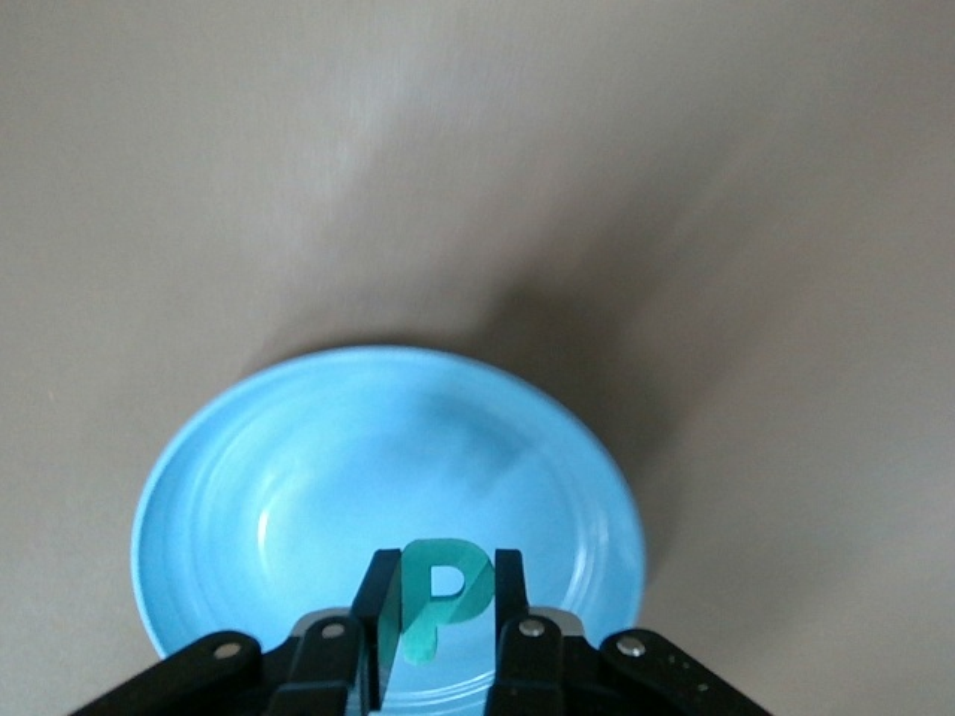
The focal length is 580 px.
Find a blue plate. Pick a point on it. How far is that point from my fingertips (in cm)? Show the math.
Where the fingertips would meet: at (445, 583), depth ~ 16.4 cm
Blue plate: at (346, 454), depth ~ 22.9 cm
Ahead = object depth - fingertip depth = 22.9 - 16.4 = 6.5 cm
Right of the fingertips ~ -4.3 cm
Down from the fingertips ~ -2.7 cm
Distance = sqrt(ahead**2 + right**2 + down**2) = sqrt(6.5**2 + (-4.3)**2 + (-2.7)**2) = 8.2 cm
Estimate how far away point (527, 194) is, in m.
0.206
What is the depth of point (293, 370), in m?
0.199
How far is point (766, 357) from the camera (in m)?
0.228
